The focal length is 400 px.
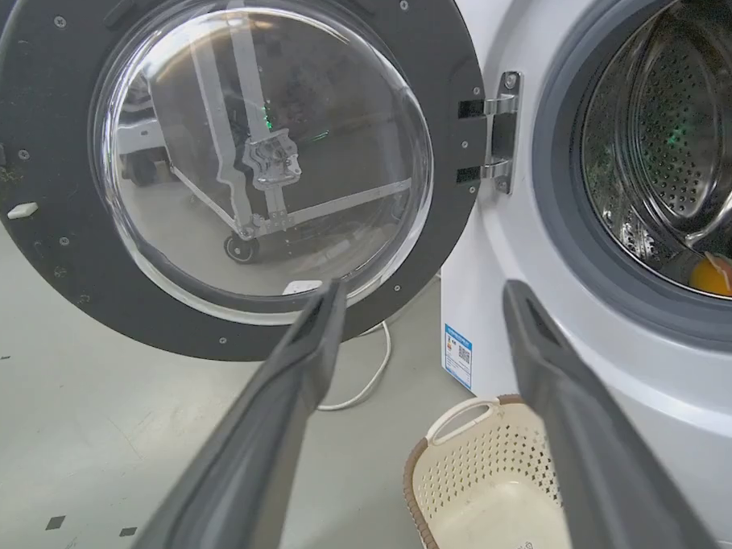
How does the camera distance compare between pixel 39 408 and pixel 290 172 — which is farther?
pixel 39 408

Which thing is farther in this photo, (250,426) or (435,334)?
(435,334)

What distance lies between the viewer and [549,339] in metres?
0.084

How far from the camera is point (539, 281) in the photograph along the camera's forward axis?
490 mm

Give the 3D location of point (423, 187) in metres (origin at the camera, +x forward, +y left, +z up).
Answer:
(0.370, -0.055, 0.083)

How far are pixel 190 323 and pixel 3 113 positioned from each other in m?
0.232

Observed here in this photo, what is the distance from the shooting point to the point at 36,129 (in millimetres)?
326

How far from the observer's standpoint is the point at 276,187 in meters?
0.362

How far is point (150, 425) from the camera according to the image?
0.767 metres

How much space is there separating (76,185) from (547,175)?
0.458 metres

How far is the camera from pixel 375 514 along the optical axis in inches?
22.37

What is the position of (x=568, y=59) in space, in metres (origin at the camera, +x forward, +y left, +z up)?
(0.362, -0.199, 0.213)

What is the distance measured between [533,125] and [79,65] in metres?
0.424

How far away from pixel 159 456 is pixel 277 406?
0.772m

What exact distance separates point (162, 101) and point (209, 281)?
0.512 feet

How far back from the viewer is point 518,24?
396mm

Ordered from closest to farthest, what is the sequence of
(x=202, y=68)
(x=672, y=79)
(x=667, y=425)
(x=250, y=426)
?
(x=250, y=426)
(x=202, y=68)
(x=667, y=425)
(x=672, y=79)

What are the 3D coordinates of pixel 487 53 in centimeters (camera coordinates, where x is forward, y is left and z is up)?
(42.4, -13.6, 24.9)

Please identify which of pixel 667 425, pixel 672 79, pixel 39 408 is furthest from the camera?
pixel 39 408

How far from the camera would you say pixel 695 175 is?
0.593 metres

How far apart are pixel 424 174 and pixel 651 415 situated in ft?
1.162

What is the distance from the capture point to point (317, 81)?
33.0 centimetres

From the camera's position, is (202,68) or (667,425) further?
(667,425)
